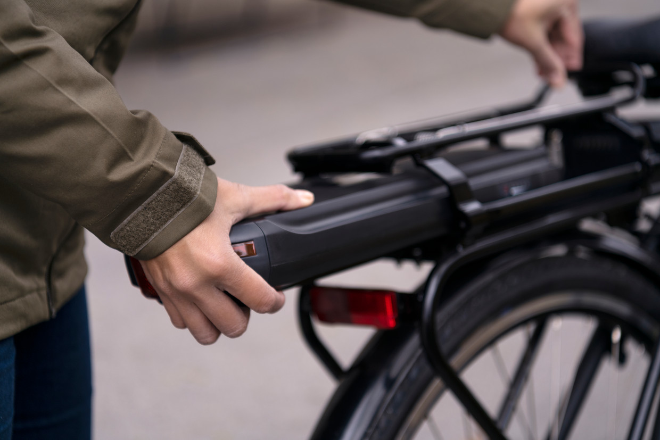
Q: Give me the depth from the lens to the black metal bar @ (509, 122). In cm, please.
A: 91.8 centimetres
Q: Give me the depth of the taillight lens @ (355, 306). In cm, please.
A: 91.2 centimetres
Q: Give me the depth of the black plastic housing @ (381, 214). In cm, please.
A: 84.0 centimetres
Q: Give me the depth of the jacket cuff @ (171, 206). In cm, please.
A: 74.3 centimetres
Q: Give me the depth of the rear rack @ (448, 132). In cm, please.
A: 92.2 centimetres
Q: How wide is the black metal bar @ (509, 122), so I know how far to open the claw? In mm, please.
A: 14 millimetres
